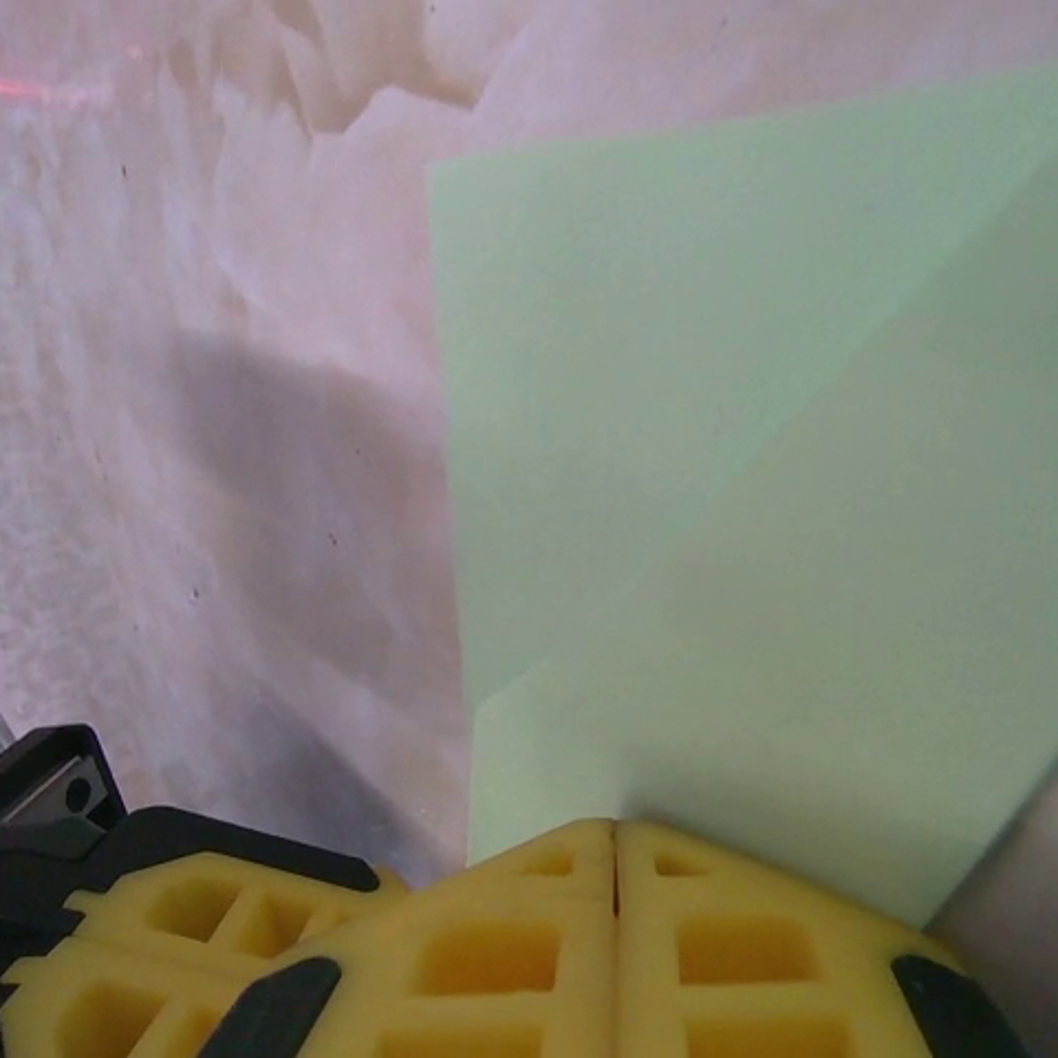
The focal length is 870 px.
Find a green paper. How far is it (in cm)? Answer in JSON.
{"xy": [911, 571], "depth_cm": 6.4}
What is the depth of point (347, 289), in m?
0.112
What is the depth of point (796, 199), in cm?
6.4
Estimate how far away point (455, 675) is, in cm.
11.4
